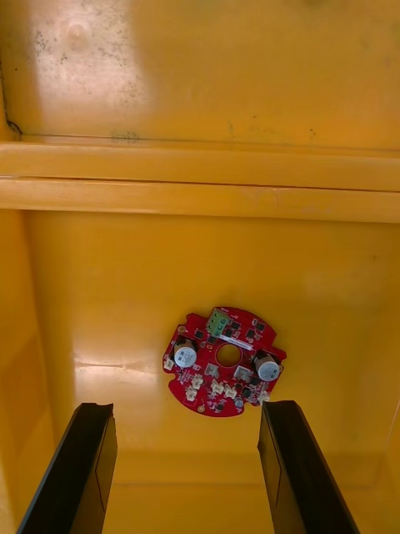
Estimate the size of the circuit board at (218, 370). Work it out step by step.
Real span ≈ 9.1 cm
Edge pixels: (198, 412), (248, 312)
Apparent span = √((248 - 198)² + (412 - 312)²) = 112 px
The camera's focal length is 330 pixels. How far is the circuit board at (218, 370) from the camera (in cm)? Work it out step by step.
Distance = focal length · real span / apparent span = 330 · 9.1 / 112 = 26.8 cm
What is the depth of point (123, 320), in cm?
25.1
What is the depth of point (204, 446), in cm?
29.4
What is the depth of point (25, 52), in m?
0.192
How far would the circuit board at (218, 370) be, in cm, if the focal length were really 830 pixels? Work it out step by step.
Distance = focal length · real span / apparent span = 830 · 9.1 / 112 = 67.4 cm
